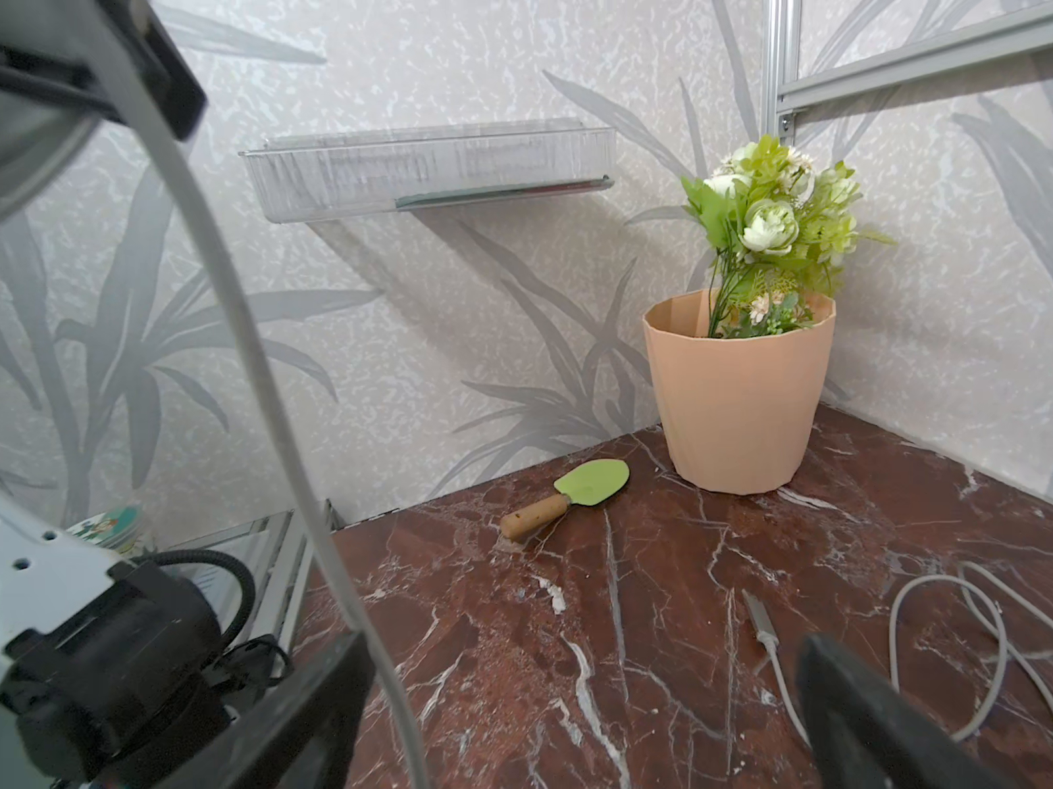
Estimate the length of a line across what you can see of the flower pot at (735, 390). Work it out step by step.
True size ~ 16.7 cm
Opposite edges: (654, 390), (819, 395)
Apparent size = sqrt((819 - 654)**2 + (395 - 390)**2) = 165 px
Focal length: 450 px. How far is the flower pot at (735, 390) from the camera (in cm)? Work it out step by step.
Distance from the camera = focal length * true size / apparent size = 450 * 16.7 / 165 = 45.5 cm
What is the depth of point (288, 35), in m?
0.455
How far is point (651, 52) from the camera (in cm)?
57.6
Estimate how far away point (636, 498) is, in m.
0.526
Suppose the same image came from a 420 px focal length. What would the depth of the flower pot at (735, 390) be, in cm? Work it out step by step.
Distance from the camera = focal length * true size / apparent size = 420 * 16.7 / 165 = 42.5 cm
